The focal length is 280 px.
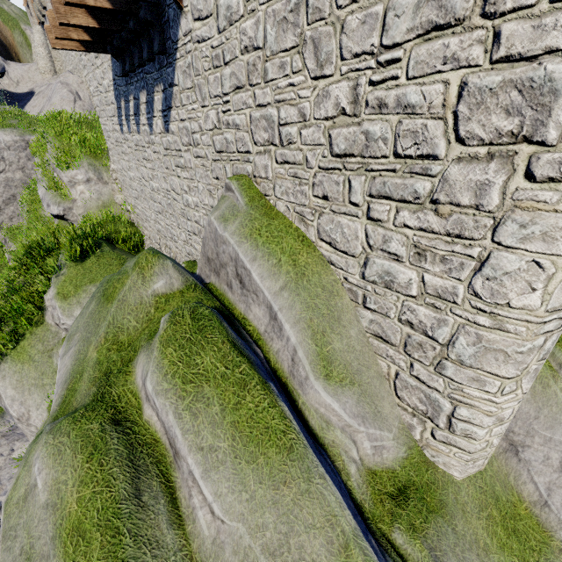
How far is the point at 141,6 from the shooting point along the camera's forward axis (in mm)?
6051

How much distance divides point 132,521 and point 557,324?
15.6ft

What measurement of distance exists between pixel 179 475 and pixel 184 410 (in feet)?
2.71

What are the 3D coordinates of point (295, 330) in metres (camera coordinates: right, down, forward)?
(0.22, 0.77, 4.36)

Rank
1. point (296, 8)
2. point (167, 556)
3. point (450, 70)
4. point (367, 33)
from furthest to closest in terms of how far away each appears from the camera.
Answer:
point (296, 8) > point (367, 33) > point (167, 556) > point (450, 70)

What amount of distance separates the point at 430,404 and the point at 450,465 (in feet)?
3.69

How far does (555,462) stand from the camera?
165 inches

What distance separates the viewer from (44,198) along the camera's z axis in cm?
1733

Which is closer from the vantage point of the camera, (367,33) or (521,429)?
(367,33)

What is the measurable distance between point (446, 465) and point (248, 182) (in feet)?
19.2

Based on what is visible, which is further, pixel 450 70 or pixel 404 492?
pixel 404 492

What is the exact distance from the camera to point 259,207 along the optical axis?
528 cm

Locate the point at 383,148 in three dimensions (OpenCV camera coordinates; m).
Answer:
(1.20, -1.55, 3.30)

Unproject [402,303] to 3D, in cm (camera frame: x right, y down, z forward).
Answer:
(164, 30, 379)

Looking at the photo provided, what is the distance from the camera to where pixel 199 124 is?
21.5 ft

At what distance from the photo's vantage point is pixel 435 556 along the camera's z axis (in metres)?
3.58

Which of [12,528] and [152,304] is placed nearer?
[12,528]

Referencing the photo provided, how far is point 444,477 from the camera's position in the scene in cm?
427

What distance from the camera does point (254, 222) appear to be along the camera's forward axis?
16.6ft

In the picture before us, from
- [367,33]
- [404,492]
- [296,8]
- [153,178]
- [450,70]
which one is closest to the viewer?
[450,70]

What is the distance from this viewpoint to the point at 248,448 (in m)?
2.99

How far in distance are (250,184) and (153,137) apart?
594cm

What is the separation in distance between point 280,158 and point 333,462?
479 cm
